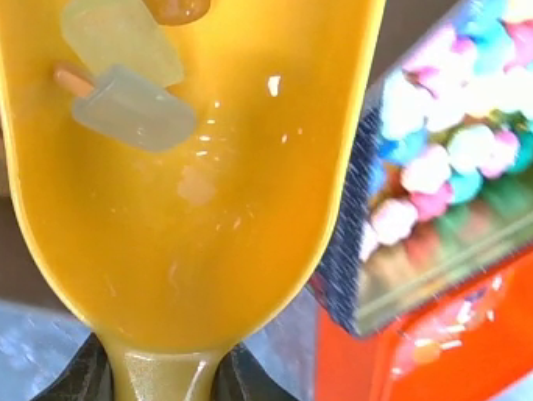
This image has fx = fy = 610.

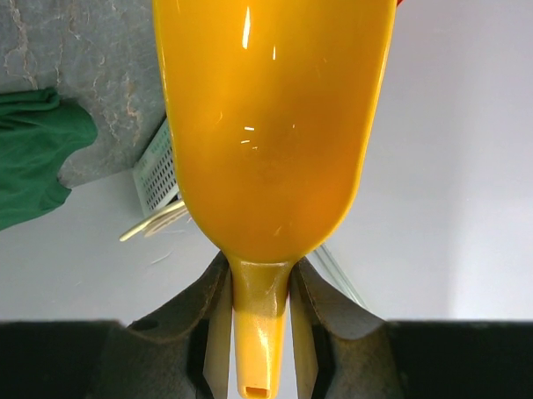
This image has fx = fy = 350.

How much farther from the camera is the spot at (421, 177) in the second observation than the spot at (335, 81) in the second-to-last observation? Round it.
22 inches
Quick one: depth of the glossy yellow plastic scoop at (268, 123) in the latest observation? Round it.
4 inches
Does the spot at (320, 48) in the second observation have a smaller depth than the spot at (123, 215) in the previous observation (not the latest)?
yes
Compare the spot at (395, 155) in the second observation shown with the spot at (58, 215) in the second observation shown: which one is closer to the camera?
the spot at (58, 215) in the second observation shown
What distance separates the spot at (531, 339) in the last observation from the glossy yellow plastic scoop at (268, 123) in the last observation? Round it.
3 inches
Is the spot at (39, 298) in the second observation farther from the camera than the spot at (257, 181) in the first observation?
yes
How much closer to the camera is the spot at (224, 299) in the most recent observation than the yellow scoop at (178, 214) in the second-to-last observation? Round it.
2 inches
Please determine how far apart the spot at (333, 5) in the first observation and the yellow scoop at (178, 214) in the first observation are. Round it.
2 inches
